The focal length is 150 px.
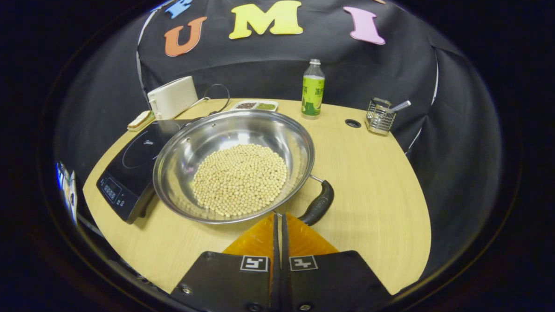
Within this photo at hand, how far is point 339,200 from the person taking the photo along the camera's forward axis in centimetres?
22.6

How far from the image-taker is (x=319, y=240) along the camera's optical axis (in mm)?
92

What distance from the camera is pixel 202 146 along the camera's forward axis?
294mm

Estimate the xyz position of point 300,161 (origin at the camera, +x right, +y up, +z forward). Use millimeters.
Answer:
(38, -11, 238)

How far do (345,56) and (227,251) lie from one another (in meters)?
0.779

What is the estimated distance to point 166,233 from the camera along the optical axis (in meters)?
0.166

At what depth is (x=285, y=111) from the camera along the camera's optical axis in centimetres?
50.6

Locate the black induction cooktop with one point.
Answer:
[131, 170]

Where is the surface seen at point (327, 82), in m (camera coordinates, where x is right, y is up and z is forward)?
(0.233, 0.386, 0.588)

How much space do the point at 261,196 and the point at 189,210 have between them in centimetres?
11.4

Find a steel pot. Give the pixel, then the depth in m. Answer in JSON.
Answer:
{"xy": [234, 166], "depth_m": 0.273}

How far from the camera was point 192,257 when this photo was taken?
0.469 ft

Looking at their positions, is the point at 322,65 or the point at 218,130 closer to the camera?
the point at 218,130

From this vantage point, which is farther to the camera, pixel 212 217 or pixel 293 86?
pixel 293 86

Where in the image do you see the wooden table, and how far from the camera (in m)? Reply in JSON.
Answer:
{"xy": [379, 196], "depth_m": 0.224}

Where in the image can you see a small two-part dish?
(256, 105)

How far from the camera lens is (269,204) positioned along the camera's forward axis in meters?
0.214

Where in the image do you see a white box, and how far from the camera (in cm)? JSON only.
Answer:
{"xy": [171, 97], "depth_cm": 43.3}

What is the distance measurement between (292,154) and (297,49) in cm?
58.7

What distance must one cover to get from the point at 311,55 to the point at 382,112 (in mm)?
427

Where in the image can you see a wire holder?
(381, 117)

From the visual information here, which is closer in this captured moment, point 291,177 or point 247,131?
point 291,177

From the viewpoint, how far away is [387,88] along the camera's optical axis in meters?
0.511
